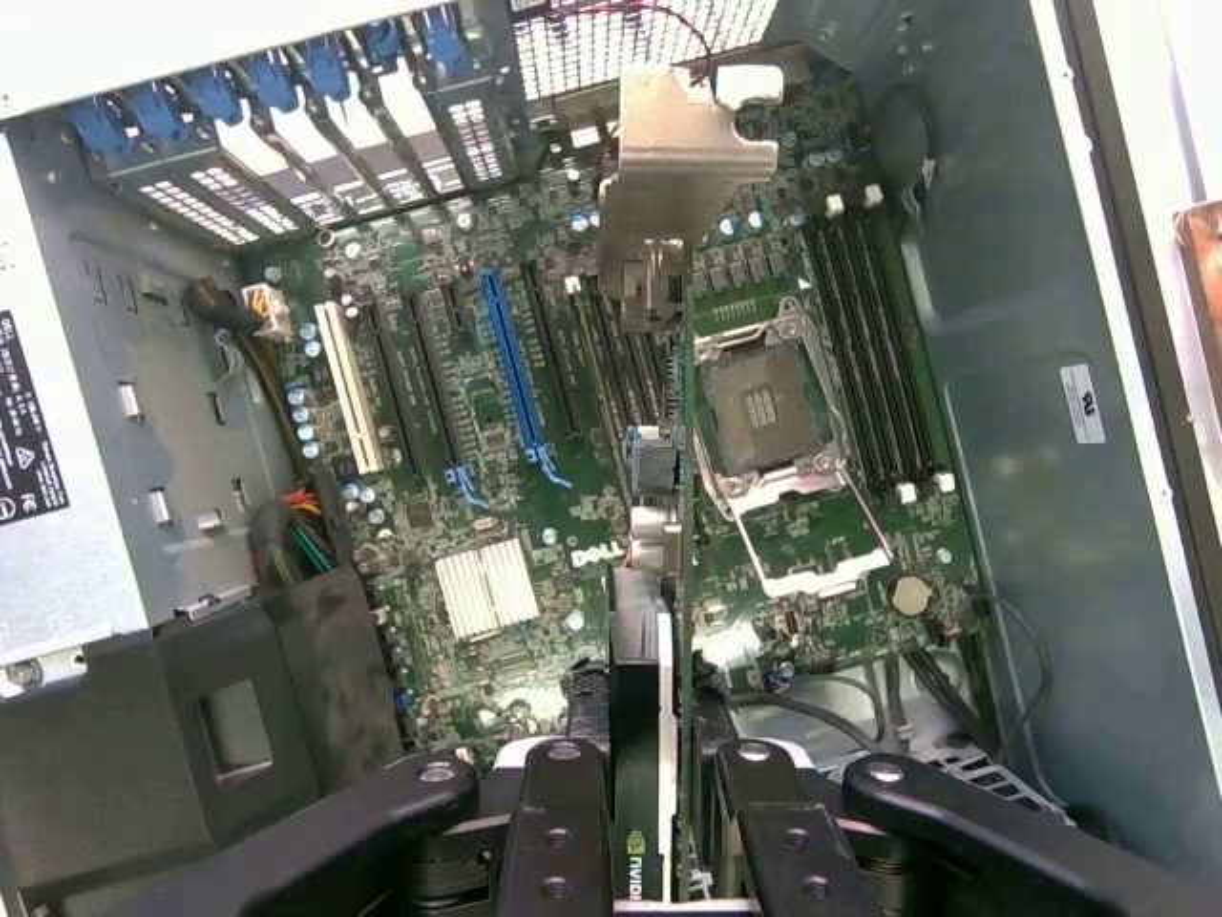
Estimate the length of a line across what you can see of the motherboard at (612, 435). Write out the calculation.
Physical size ≈ 31.1 cm
Endpoints: (328, 519), (921, 344)
Size in pixels = √((921 - 328)² + (519 - 344)²) = 618 px
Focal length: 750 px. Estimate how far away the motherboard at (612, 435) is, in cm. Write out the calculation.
Depth = focal length · physical size / size in pixels = 750 · 31.1 / 618 = 37.7 cm
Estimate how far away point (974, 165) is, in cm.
30.4
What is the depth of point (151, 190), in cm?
28.5
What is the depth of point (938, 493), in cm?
38.8
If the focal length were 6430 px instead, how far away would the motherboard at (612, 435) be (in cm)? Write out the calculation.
Depth = focal length · physical size / size in pixels = 6430 · 31.1 / 618 = 323.6 cm
